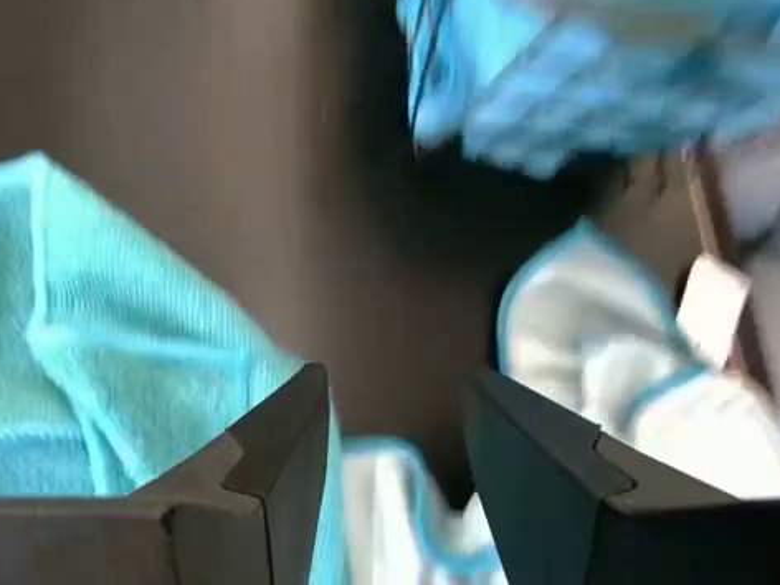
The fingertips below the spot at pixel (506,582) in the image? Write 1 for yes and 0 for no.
0
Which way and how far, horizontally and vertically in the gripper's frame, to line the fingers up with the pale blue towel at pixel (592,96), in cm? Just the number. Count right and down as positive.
(8.3, -5.6)
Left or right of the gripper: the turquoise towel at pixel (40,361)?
left
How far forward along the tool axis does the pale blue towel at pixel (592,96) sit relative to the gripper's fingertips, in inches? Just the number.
4.8
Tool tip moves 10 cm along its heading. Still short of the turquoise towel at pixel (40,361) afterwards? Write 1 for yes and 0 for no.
0
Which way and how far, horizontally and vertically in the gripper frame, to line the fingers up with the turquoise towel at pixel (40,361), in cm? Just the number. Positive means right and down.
(-11.8, 3.0)
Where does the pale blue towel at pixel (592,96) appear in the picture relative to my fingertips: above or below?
above
